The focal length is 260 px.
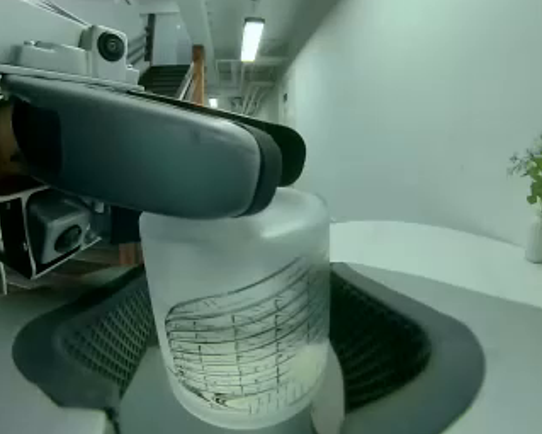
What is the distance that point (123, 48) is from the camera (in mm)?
103

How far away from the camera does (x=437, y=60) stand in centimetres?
89.9

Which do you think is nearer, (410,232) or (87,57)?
(87,57)

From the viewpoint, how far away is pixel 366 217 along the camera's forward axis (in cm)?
179.1

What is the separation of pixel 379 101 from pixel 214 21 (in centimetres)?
255.4

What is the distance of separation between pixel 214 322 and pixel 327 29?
8.722 ft

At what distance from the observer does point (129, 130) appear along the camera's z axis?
0.172 feet

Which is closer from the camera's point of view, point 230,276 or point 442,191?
point 230,276

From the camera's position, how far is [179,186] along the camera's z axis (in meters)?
0.059

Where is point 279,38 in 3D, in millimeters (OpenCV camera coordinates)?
(205, -2584, 3185)

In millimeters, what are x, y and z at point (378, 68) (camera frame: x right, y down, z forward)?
(695, -858, 1369)

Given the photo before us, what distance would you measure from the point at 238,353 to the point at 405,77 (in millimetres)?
1471

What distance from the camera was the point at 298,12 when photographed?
8.164 feet

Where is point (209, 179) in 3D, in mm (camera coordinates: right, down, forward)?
(-14, -8, 59)

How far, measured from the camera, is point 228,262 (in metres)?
0.085

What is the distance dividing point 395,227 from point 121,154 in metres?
1.089

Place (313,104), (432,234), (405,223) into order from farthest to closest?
(313,104)
(405,223)
(432,234)

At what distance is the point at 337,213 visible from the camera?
2322 mm

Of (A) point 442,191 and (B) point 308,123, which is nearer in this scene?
(A) point 442,191

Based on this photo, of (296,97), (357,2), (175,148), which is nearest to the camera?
(175,148)

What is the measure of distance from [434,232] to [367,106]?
102.6 cm

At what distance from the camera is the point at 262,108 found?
4.539 metres

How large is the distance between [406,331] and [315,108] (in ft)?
9.422
